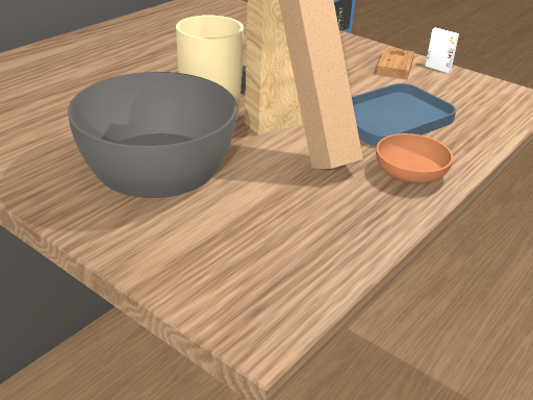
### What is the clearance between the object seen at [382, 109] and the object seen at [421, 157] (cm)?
2 centimeters

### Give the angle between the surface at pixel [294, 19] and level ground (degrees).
90°

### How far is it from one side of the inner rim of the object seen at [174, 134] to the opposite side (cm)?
18 centimeters

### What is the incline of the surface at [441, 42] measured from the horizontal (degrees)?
90°

